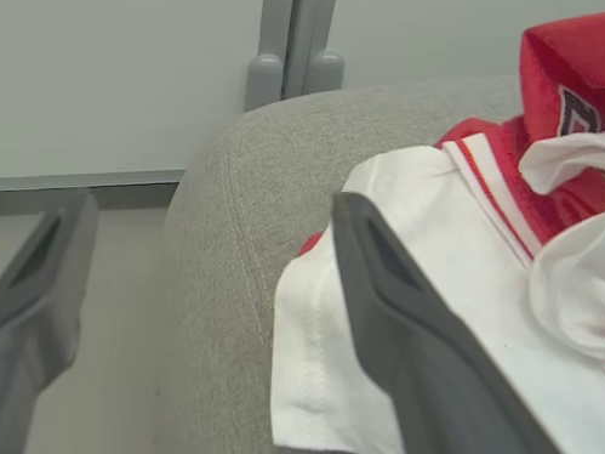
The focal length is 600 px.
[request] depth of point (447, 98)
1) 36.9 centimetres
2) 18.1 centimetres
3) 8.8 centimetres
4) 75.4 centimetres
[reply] 1
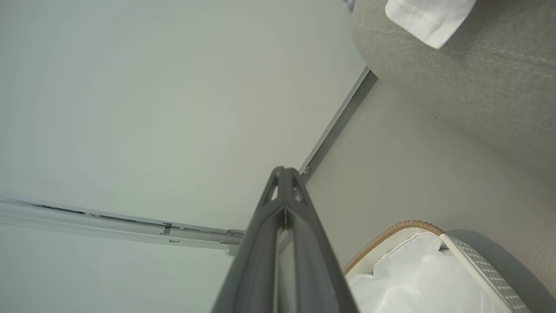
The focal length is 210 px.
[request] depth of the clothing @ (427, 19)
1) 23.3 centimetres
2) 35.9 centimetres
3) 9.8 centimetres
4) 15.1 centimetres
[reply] 4
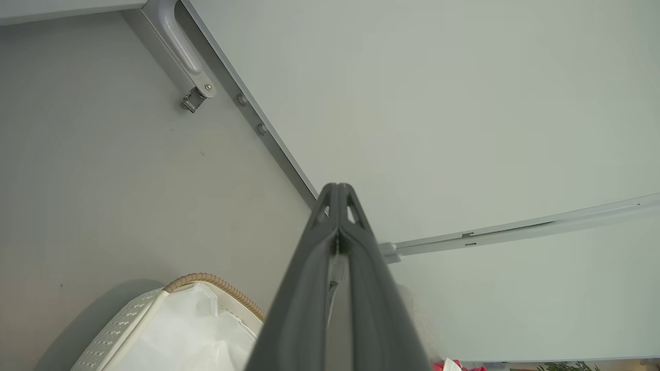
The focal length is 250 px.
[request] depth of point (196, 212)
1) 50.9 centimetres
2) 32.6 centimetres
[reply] 1
